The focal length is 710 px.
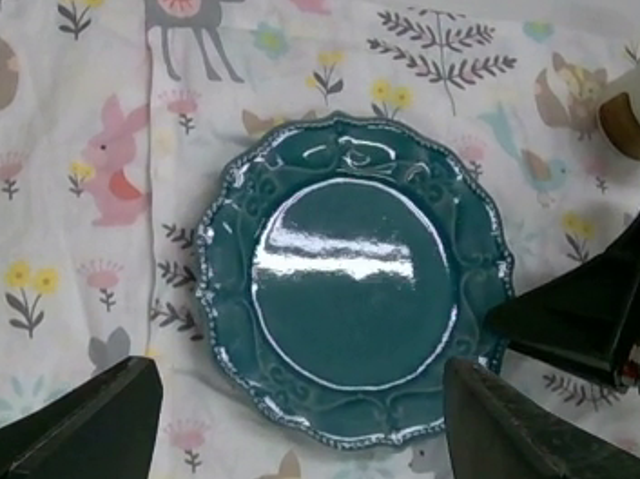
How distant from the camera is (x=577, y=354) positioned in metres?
0.402

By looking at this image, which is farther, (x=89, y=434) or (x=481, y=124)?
(x=481, y=124)

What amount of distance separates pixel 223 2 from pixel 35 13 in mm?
111

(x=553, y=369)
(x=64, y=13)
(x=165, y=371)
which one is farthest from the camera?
(x=553, y=369)

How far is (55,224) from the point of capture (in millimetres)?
393

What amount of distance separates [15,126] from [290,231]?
0.165m

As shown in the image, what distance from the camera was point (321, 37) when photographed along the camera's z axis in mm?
469

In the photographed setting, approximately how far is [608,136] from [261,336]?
0.979 ft

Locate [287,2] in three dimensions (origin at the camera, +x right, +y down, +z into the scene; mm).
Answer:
(-21, -151, 467)

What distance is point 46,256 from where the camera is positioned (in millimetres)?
387

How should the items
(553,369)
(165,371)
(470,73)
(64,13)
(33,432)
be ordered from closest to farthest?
(33,432)
(165,371)
(64,13)
(553,369)
(470,73)

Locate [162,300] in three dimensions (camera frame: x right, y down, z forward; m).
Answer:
(-0.089, 0.035, 0.401)

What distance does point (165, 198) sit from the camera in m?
0.413

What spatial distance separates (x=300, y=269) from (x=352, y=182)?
65 mm

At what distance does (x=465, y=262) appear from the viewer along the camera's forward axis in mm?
454

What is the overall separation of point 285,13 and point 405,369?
9.36 inches

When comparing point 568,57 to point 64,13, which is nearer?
point 64,13

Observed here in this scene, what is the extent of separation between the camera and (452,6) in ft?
1.663

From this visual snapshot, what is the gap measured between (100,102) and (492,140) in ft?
0.842

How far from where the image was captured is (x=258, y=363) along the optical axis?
0.394 meters

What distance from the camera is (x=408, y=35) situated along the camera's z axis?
49.1 centimetres

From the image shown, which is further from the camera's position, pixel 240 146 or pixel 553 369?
pixel 553 369

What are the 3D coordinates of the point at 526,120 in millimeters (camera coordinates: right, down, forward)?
(145, -83, 505)
